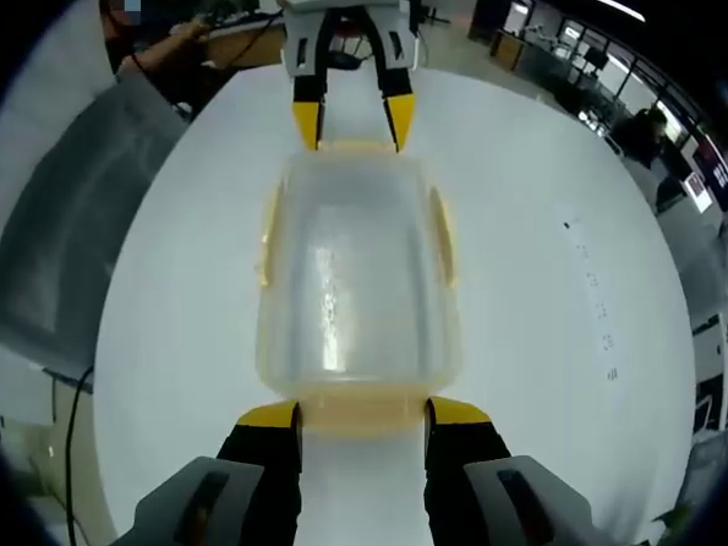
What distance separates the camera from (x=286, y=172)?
0.272 m

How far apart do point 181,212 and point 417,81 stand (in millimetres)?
512

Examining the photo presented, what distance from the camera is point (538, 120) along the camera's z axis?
0.443 meters

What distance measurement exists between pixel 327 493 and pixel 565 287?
318mm

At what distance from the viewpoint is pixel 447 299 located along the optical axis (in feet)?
0.717

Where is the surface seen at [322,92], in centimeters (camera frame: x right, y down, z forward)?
(-3.2, -14.2, 16.5)

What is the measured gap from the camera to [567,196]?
31.3 centimetres

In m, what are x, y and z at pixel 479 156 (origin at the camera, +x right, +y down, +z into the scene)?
(0.166, -0.169, 0.320)

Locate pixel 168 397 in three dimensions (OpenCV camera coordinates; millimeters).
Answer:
(-170, 107, 157)

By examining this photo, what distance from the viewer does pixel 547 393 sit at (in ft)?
0.595

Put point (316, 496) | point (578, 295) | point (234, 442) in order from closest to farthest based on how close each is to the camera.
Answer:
1. point (234, 442)
2. point (316, 496)
3. point (578, 295)

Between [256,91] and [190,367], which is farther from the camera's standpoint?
[256,91]

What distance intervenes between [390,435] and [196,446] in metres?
0.161

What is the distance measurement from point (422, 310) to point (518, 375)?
11.0 cm

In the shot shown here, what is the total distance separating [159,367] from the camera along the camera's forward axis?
167 millimetres

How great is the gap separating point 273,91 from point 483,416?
1.793 feet

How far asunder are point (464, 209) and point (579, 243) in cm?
19.4

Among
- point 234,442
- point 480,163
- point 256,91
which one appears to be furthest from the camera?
point 256,91

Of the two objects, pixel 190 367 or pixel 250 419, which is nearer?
pixel 250 419

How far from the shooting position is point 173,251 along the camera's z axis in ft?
0.719

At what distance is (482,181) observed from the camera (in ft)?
0.964

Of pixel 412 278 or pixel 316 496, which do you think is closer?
pixel 316 496

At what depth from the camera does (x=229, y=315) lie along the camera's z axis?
197 mm
